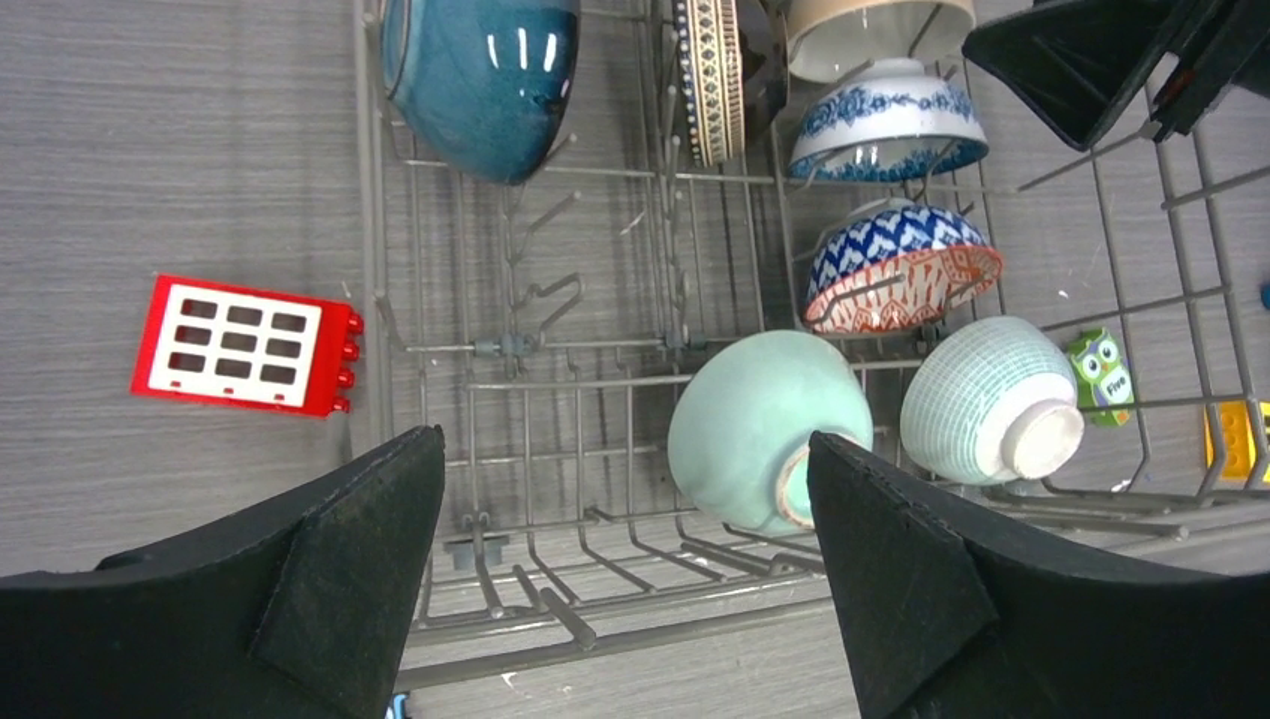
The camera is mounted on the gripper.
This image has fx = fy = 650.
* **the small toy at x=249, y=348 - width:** 6.3 centimetres
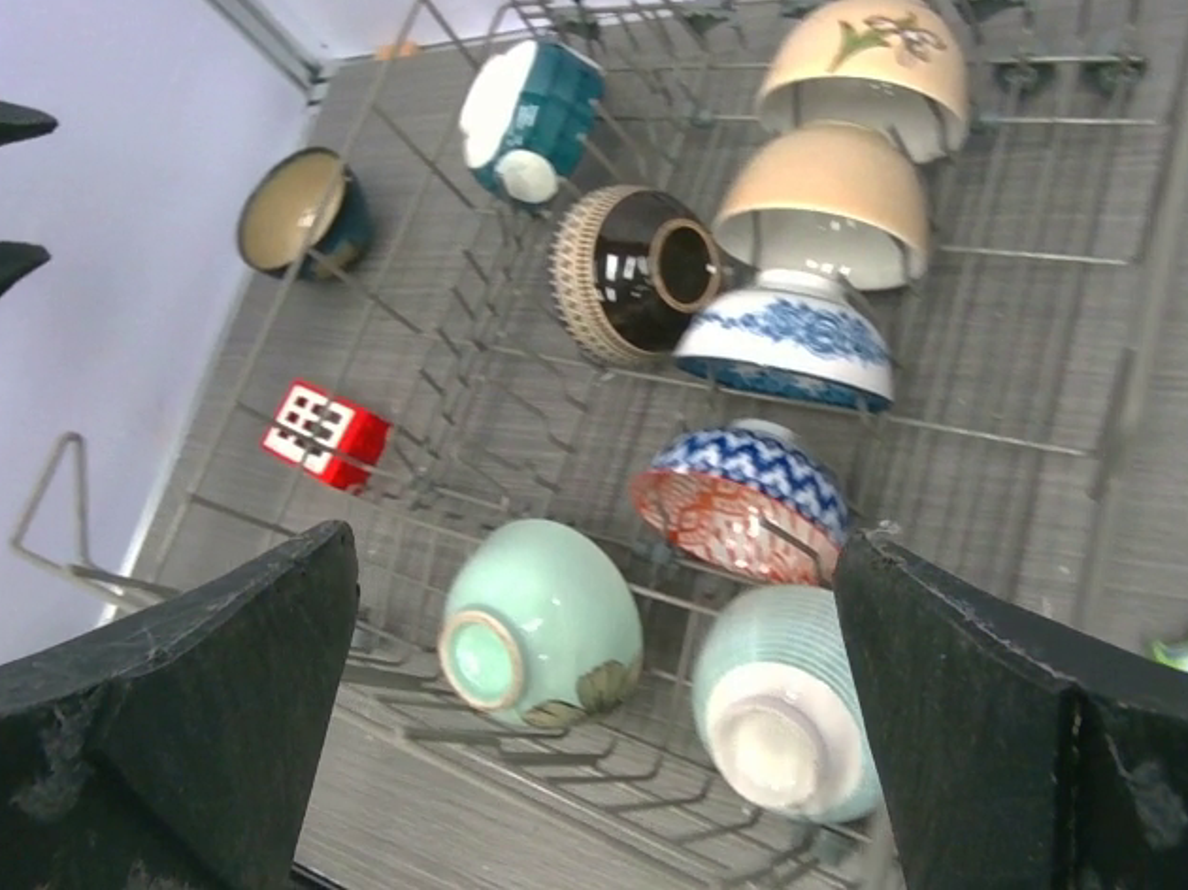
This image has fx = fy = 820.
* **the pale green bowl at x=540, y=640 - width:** 10.4 centimetres
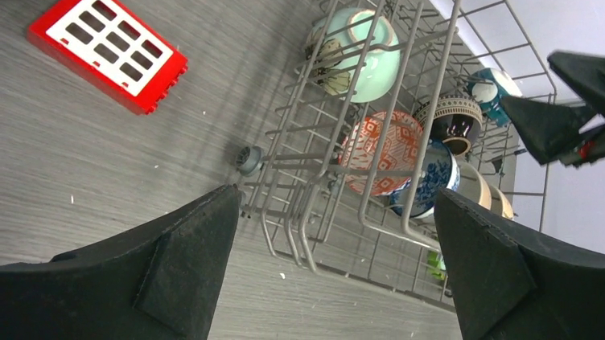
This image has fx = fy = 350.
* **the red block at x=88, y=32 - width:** 6.8 centimetres
